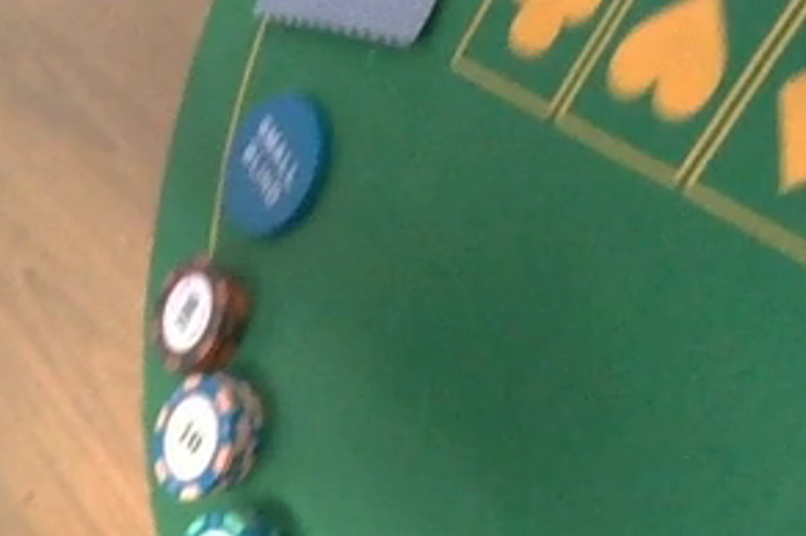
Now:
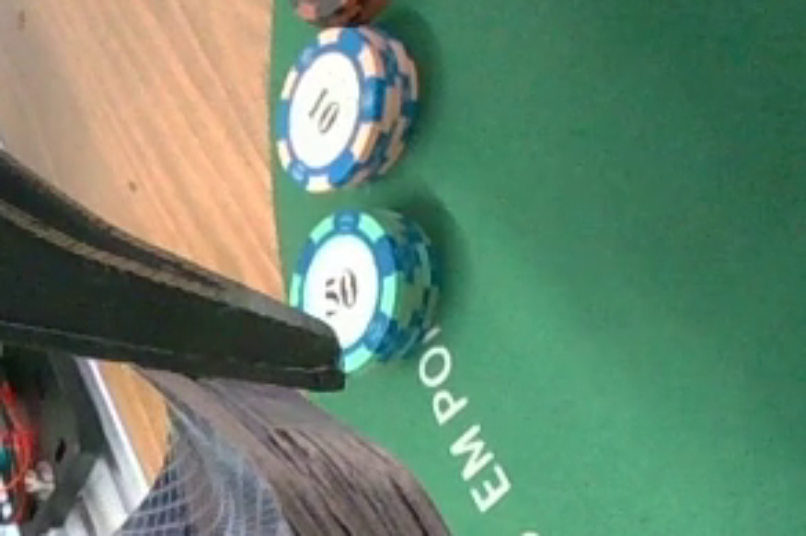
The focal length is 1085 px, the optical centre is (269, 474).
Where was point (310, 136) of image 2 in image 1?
[181, 457]
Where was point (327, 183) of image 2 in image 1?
[196, 492]
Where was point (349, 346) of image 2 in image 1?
out of view
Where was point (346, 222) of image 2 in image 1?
[214, 520]
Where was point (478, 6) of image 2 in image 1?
[301, 361]
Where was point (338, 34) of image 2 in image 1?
[198, 380]
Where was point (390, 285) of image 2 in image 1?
out of view
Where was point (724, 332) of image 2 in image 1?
out of view
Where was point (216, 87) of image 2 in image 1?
[99, 418]
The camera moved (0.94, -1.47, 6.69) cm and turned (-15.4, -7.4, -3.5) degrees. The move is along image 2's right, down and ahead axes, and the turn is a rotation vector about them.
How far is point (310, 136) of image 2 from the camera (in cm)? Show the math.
Same point in image 1: (181, 457)
Lens distortion: small
With the camera's turn undone = (181, 457) rotated by (15.4, 7.4, 3.5) degrees = (332, 156)
Parallax in x = 332 - 310 = 22 px
Pixels from centre = 332 - 269 = 63 px
Depth = (focal length * move right - pixels from centre * move ahead) / parallax = (1085 * 0.94 - 63 * 6.69) / 22 = (1019.9 - 421.47) / 22 = 598.43 / 22 = 27.2 cm
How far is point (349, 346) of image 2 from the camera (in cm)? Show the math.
Same point in image 1: out of view, so can't triangulate
Estimated depth ≈ 26.2 cm
